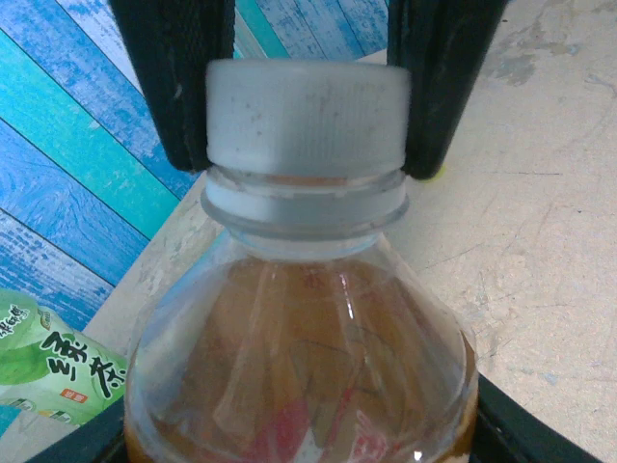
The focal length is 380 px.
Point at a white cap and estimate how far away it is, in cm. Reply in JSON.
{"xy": [285, 118], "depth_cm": 5.5}
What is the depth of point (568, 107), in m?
0.331
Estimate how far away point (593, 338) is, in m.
0.207
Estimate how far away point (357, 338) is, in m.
0.062
